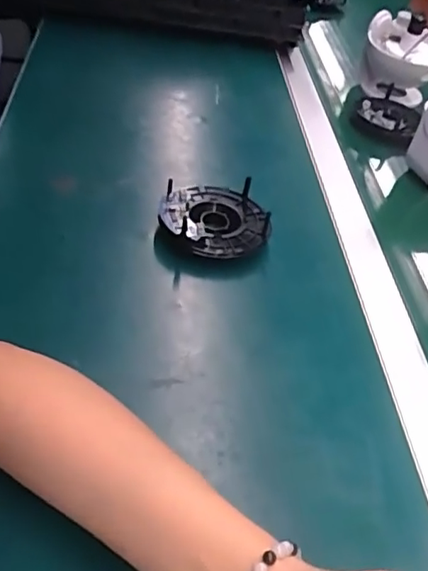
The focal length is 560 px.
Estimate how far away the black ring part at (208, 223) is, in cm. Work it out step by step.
Opposite edges: (158, 216), (271, 216)
Physical size ≈ 10.6 cm
Size in pixels = 271 − 158 = 113 px
Distance from the camera = focal length × physical size / size in pixels = 560 × 10.6 / 113 = 52.5 cm
